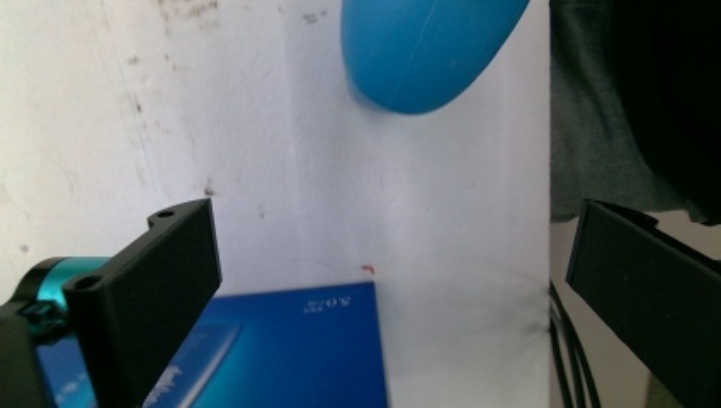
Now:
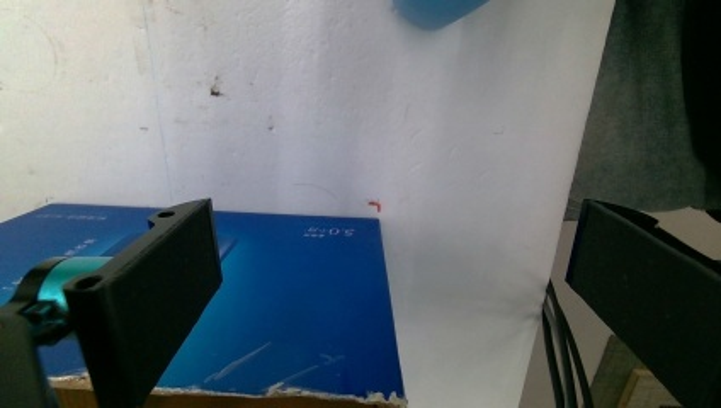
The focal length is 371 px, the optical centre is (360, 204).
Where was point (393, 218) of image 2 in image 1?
[387, 278]
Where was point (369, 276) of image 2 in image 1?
[364, 346]
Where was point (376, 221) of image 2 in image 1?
[371, 284]
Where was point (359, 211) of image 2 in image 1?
[354, 277]
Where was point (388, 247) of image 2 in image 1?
[387, 306]
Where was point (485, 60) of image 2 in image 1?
[443, 125]
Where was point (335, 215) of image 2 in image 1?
[333, 283]
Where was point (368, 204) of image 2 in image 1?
[361, 269]
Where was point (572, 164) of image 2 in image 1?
[545, 202]
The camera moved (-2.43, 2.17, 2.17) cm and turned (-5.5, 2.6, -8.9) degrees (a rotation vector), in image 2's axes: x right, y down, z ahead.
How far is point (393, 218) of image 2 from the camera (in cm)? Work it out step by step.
Match in image 1: (387, 278)
Lens distortion: small
Without the rotation = (387, 278) rotated by (5.5, -2.6, 8.9) degrees = (361, 244)
Shift in x = 361 - 393 = -32 px
Pixels from centre = 361 - 360 = 1 px
Depth = (focal length * move right - pixels from centre * move ahead) / shift = (371 * (-2.43) - 1 * 2.17) / (-32) = (-901.53 - 2.17) / (-32) = -903.7 / (-32) = 28.2 cm
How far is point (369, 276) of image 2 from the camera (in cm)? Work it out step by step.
Match in image 1: (364, 346)
Lens distortion: small
Without the rotation = (364, 346) rotated by (5.5, -2.6, 8.9) degrees = (329, 305)
Shift in x = 329 - 369 = -40 px
Pixels from centre = 329 - 360 = -31 px
Depth = (focal length * move right - pixels from centre * move ahead) / shift = (371 * (-2.43) - (-31) * 2.17) / (-40) = (-901.53 - (-67.27)) / (-40) = -834.26 / (-40) = 20.9 cm
